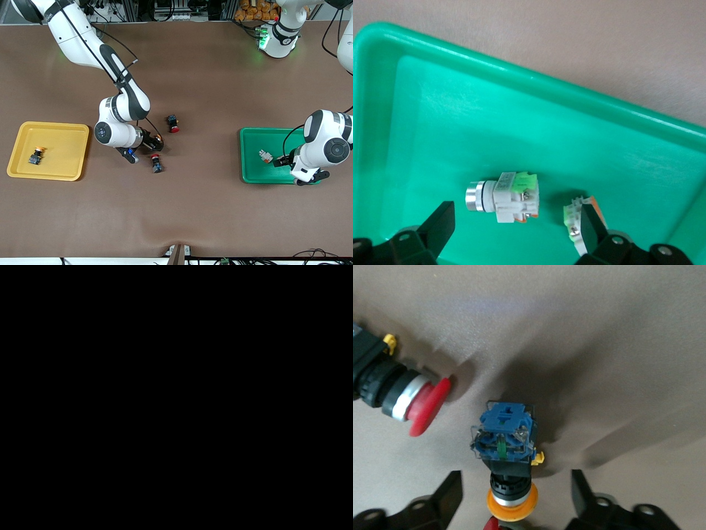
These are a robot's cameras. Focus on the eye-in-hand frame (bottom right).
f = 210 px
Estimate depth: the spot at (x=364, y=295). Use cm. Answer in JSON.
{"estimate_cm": 11.6}
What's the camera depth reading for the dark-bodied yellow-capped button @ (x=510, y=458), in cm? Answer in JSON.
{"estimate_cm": 12.5}
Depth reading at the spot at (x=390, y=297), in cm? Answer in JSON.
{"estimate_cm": 11.5}
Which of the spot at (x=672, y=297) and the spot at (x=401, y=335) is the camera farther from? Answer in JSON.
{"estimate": "spot at (x=401, y=335)"}
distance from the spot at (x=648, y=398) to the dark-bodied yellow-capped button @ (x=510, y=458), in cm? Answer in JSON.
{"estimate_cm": 8.9}
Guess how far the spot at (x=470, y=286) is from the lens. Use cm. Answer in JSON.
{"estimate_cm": 10.7}
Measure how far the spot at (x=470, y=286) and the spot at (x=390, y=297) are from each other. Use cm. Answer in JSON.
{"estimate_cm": 4.6}
